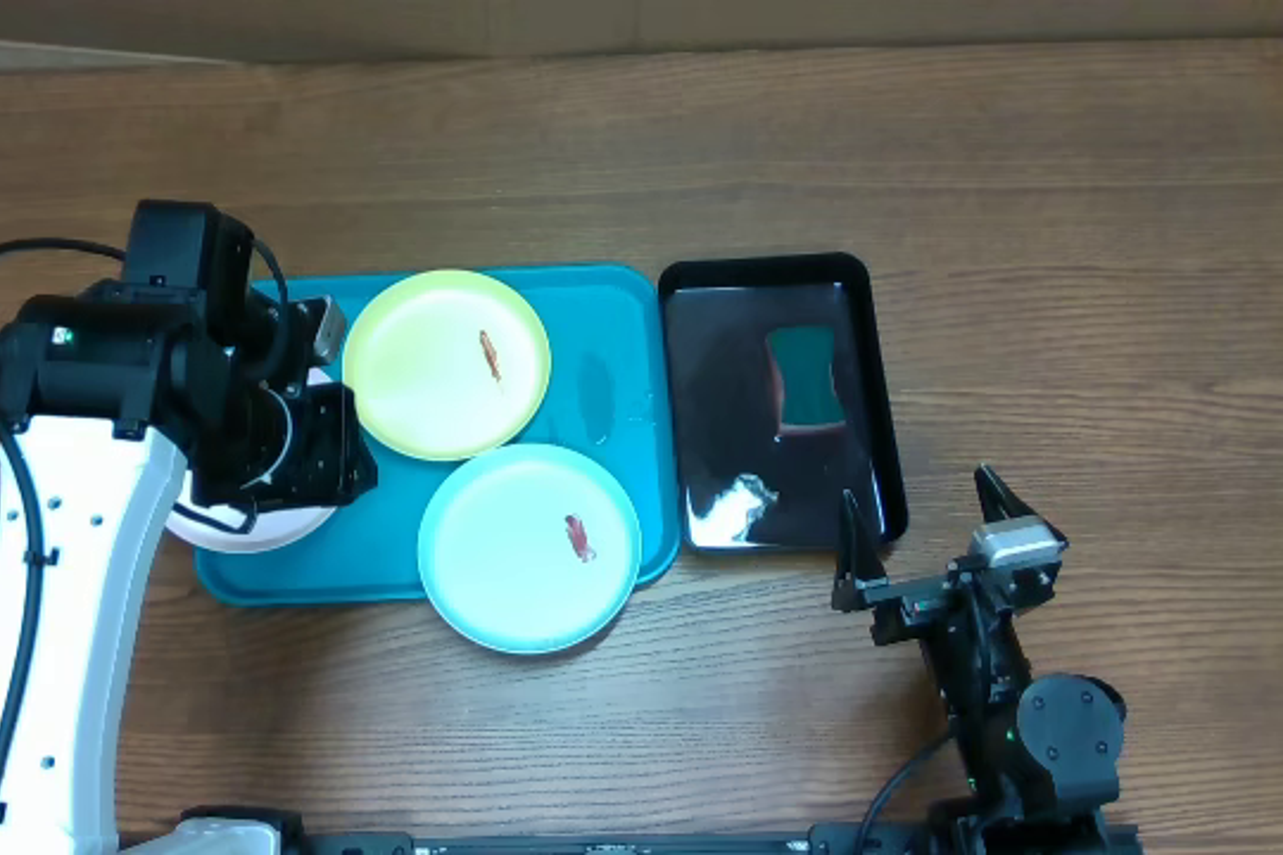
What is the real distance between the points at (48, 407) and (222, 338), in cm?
13.3
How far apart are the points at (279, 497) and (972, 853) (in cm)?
45.5
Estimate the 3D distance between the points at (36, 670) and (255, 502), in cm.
22.4
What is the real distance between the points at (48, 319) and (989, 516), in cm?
60.6
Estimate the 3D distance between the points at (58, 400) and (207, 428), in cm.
10.0
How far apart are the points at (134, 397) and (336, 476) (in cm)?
17.3
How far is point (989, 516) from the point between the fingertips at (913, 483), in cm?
5.8
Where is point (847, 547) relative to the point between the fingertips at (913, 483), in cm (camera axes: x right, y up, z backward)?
-4.8, -4.3, 0.6
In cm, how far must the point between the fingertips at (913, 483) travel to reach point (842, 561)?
7.4
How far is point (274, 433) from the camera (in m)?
0.588
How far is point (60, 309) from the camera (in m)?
0.465
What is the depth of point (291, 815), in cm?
70.1
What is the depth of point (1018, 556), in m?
0.722
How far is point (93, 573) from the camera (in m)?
0.425
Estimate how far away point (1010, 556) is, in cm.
73.2
